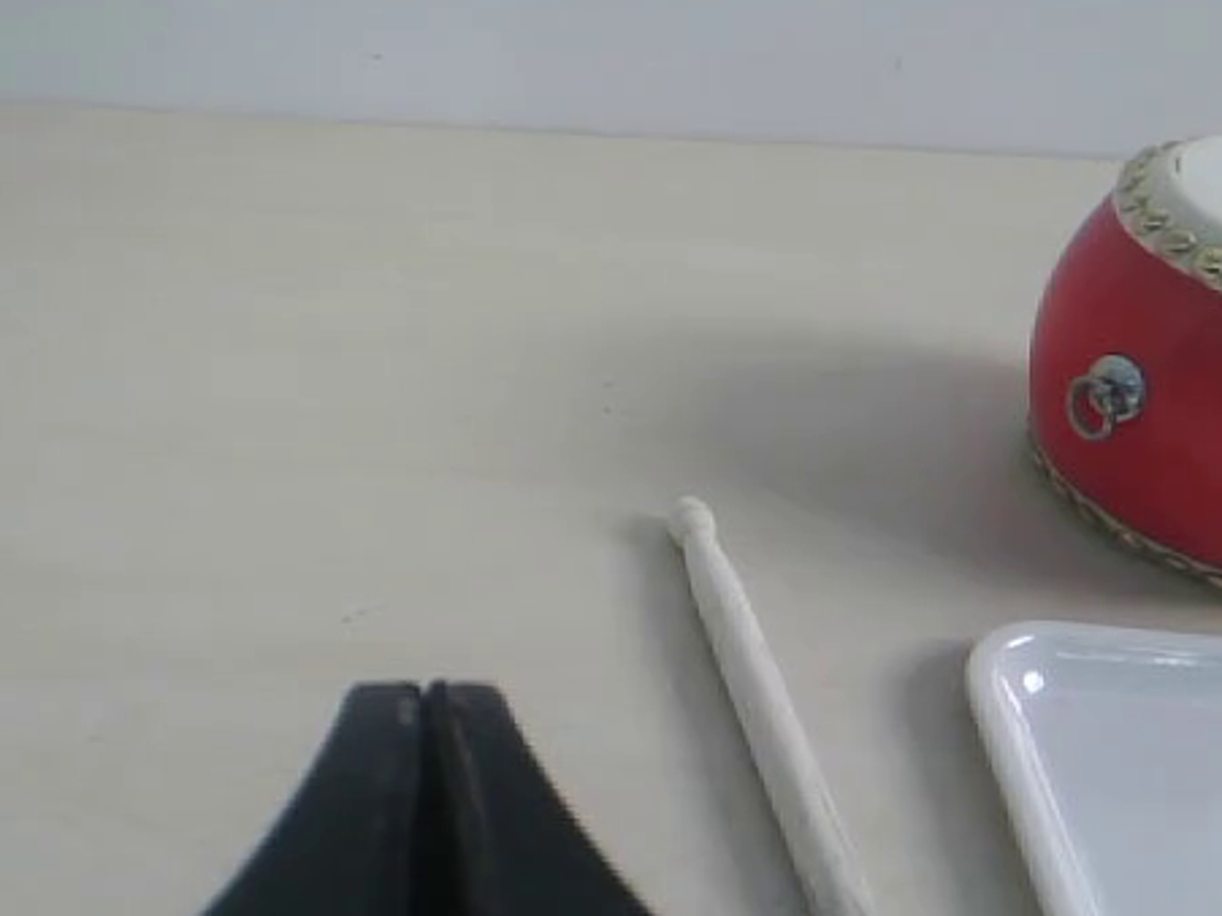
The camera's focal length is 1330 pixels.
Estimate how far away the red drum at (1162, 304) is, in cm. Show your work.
Actual span ≈ 13.0 cm
Edge pixels: (1162, 147), (1162, 556)
Apparent span = 556 - 147 = 409 px
Distance = focal length × actual span / apparent span = 1330 × 13.0 / 409 = 42.3 cm
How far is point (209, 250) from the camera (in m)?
0.571
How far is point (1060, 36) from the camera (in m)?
0.675
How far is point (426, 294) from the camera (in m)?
0.551
